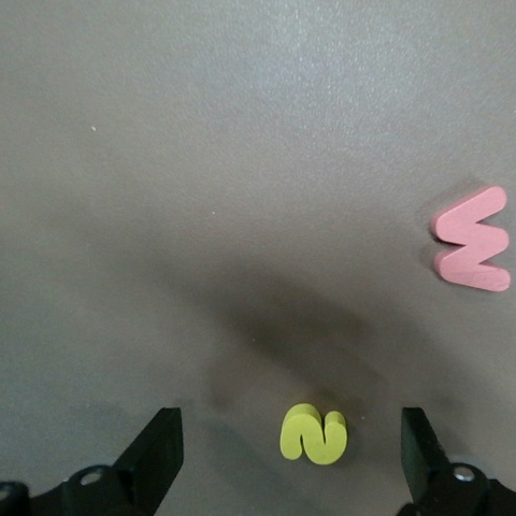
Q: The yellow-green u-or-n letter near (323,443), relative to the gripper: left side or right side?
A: Right, judging by the image.
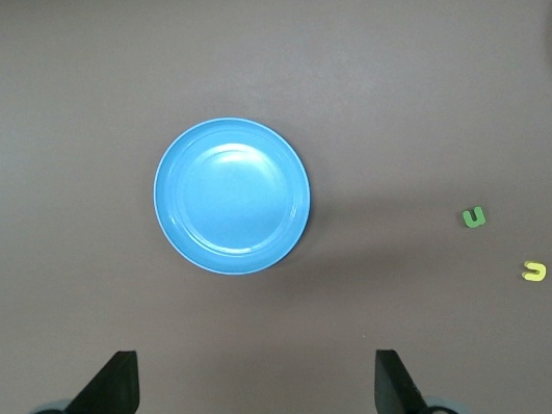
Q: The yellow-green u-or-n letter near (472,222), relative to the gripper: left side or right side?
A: Right, judging by the image.
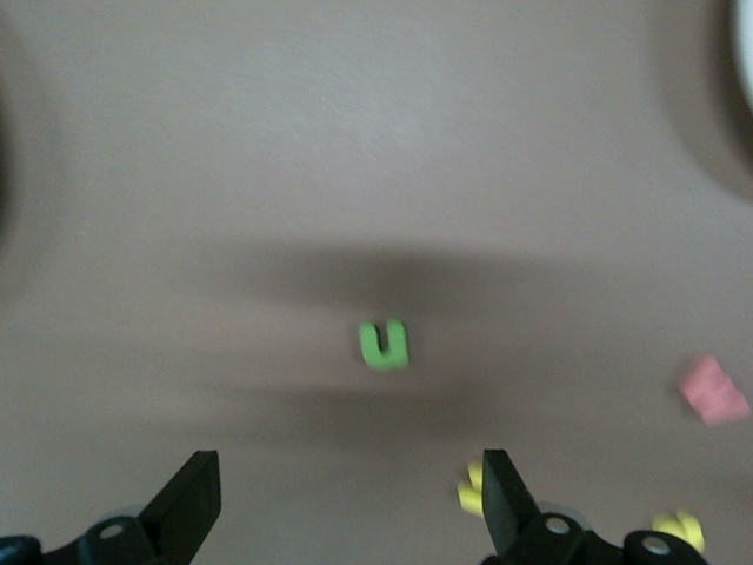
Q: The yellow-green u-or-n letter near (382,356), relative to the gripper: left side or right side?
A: Right, judging by the image.
